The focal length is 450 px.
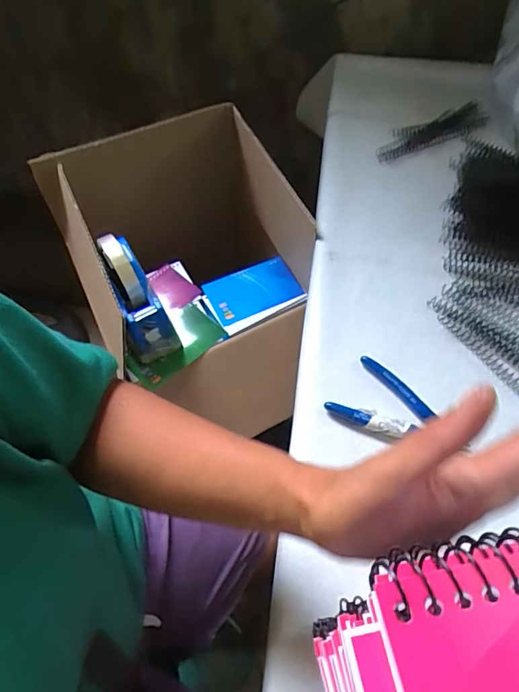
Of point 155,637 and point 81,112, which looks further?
point 81,112

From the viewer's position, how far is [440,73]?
709 millimetres

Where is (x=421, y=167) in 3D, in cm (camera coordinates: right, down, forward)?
(22.2, -24.5, 61.6)

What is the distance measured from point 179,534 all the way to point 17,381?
12.48 inches

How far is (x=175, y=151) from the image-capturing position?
0.642 metres

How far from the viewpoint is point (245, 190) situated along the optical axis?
0.662m

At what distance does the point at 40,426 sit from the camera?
259mm

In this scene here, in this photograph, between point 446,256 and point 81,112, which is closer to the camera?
point 446,256

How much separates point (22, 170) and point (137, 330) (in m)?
0.830

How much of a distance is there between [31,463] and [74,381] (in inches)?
2.56

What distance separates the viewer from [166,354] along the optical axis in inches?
23.05

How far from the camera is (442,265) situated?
1.672 ft

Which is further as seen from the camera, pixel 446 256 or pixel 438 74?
pixel 438 74

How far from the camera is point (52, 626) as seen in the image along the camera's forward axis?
0.780ft

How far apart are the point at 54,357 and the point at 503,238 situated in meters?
0.484

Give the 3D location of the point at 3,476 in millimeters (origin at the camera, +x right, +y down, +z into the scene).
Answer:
(-131, 67, 231)

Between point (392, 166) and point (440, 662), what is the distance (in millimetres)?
634

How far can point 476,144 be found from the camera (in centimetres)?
65.6

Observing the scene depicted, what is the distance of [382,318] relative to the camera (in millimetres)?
475

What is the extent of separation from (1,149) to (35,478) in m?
1.139

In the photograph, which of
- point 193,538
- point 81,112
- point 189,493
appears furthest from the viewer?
point 81,112

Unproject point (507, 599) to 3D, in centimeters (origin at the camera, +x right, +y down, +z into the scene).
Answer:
(5.1, 5.2, 9.3)

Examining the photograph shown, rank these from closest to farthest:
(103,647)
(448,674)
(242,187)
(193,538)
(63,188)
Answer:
(448,674)
(103,647)
(193,538)
(63,188)
(242,187)
